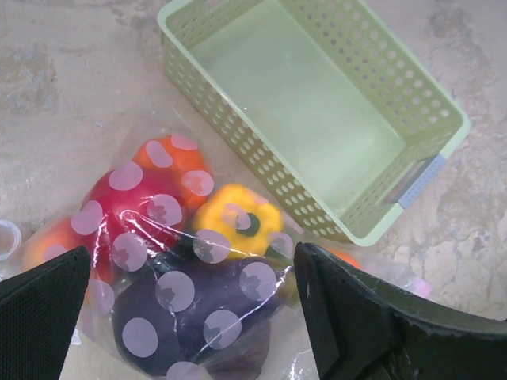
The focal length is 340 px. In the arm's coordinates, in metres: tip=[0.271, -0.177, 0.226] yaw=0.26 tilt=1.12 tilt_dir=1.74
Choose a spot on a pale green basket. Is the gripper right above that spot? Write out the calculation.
Pale green basket: at (341, 123)
Where the gripper would land: (176, 262)
Gap right in the image ≈ 0.213 m
Gap up in the image ≈ 0.183 m
Image right, in the arm's axes = (cos(yaw), sin(yaw)) = (cos(0.26), sin(0.26)) = (0.966, 0.257)
Image up, in the arm's axes = (-sin(yaw), cos(yaw)) = (-0.257, 0.966)
Move = gap right * image right + gap up * image up = 0.213 * (0.966, 0.257) + 0.183 * (-0.257, 0.966) = (0.159, 0.232) m
New position = tip + move = (0.271, -0.177) + (0.159, 0.232) = (0.430, 0.055) m
Length of the move = sqrt(0.159^2 + 0.232^2) = 0.281 m
Lined up (within 0.02 m)? 0.281 >= 0.02, so no
